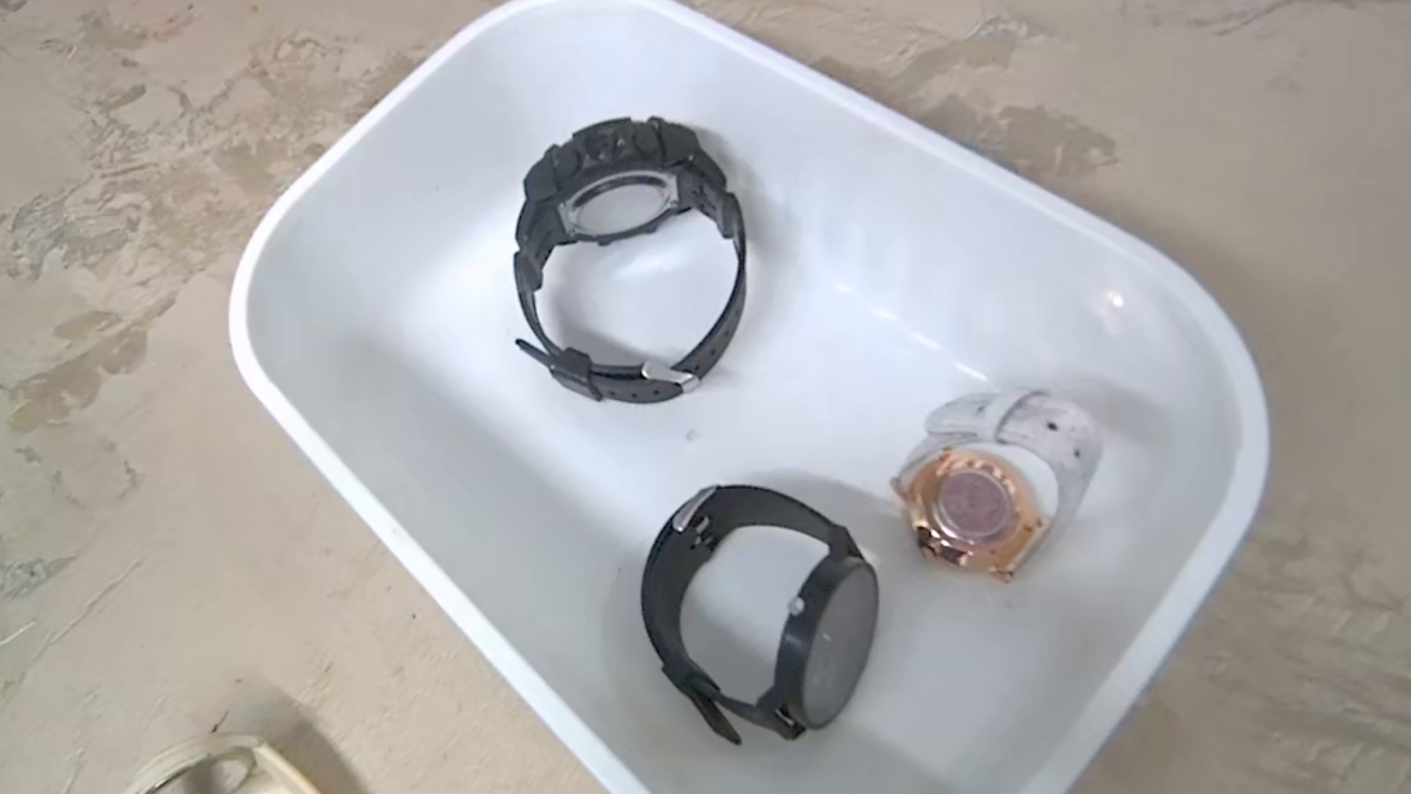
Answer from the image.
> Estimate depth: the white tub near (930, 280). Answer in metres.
~0.277 m
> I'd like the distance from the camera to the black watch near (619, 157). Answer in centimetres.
~29.5 cm
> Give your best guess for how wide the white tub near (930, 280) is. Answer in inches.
~6.6 in
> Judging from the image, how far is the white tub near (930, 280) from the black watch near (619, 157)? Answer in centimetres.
~9.9 cm
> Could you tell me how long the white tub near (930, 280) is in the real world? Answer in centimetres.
~25.8 cm
